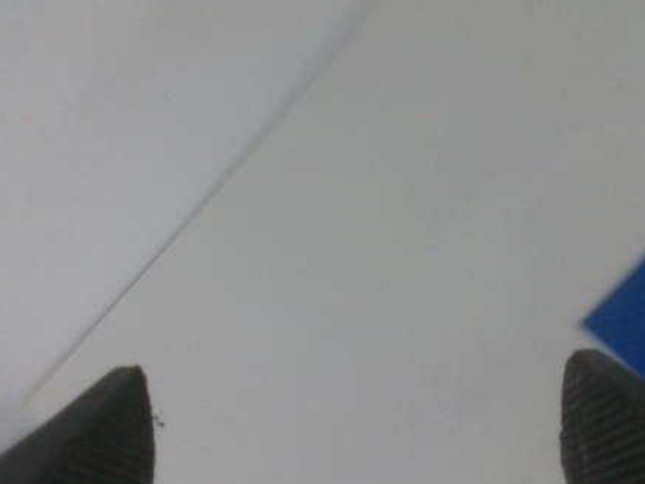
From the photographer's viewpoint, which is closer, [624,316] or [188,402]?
[624,316]

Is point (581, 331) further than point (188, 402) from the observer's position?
No

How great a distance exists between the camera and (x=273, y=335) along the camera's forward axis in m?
0.527

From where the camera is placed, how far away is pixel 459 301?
462mm

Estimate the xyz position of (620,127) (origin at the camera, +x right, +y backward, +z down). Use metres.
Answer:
(0.208, -0.468, -0.080)

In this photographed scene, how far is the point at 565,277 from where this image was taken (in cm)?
43.2

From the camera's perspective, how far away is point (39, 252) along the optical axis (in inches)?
20.47

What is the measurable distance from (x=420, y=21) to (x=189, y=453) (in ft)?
1.287

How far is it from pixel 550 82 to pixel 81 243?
38.1 cm

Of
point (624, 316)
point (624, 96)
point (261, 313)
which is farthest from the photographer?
point (261, 313)

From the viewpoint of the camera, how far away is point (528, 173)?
1.515 ft

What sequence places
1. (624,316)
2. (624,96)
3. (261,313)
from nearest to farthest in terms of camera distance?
(624,316), (624,96), (261,313)

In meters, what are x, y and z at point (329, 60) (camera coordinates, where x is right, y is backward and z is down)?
(0.007, -0.585, -0.158)

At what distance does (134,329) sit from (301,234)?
0.177m

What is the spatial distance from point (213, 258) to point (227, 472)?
0.172 m

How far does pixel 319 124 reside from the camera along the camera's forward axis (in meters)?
0.557

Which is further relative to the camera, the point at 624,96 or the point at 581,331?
the point at 624,96

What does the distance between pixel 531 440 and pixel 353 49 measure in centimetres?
33.7

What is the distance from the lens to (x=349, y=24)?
1.913 feet

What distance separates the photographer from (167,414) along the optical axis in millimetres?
557

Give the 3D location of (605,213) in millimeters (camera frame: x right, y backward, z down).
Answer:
(185, -437, -19)

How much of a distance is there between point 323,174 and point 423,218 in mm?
96

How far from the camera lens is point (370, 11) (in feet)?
1.904
